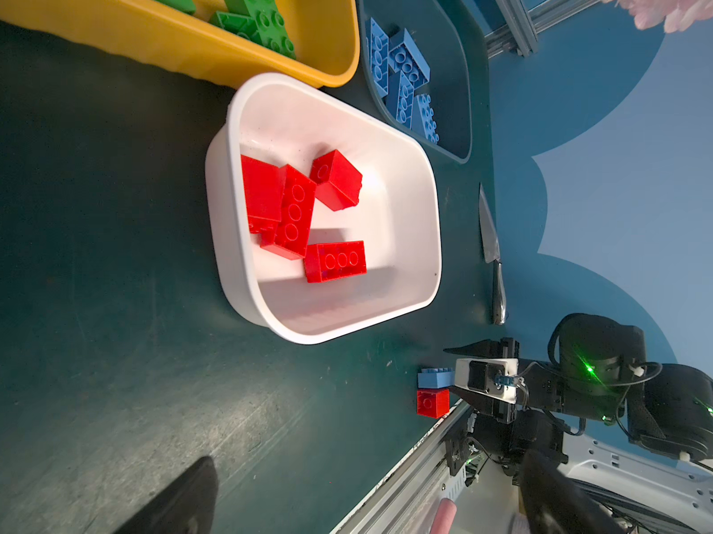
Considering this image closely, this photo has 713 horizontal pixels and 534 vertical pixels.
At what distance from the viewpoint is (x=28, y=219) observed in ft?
0.514

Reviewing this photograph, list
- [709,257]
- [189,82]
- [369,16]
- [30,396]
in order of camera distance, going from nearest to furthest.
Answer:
[30,396]
[189,82]
[369,16]
[709,257]

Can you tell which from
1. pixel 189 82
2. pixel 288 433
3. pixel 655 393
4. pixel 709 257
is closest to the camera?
pixel 189 82

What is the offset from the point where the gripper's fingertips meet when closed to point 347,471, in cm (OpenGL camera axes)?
(-1.2, -14.4, -21.4)

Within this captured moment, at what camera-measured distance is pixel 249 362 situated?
0.234 meters

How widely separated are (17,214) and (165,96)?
0.103m

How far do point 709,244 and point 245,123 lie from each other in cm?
81.1

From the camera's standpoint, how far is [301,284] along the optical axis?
27.4cm

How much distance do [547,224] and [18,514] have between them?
85.1cm

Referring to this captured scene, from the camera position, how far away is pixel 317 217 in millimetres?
295

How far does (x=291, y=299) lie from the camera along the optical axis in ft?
0.867

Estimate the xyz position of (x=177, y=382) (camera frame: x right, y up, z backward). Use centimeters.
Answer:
(-11.6, -7.1, -19.6)

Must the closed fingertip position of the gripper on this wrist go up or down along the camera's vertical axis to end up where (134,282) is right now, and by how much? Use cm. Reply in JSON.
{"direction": "up", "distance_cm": 4.9}

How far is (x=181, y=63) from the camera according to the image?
7.69 inches

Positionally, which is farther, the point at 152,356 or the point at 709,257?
the point at 709,257

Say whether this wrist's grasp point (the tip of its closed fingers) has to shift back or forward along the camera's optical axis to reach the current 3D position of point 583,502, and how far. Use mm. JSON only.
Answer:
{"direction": "back", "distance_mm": 25}

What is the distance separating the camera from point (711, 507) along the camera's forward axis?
341mm

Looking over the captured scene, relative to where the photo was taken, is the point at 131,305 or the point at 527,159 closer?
the point at 131,305

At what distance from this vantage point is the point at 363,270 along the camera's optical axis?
30.6 cm

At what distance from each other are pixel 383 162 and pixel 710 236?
671mm

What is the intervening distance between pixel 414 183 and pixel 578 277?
1.839ft

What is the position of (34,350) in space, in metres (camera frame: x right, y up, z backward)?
(-0.159, -0.039, -0.152)

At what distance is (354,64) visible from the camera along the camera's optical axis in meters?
0.250

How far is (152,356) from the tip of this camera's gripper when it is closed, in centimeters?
16.2

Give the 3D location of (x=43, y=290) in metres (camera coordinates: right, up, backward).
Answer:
(-0.157, -0.011, -0.158)

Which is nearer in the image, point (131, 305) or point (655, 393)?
point (131, 305)

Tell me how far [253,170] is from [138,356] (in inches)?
5.15
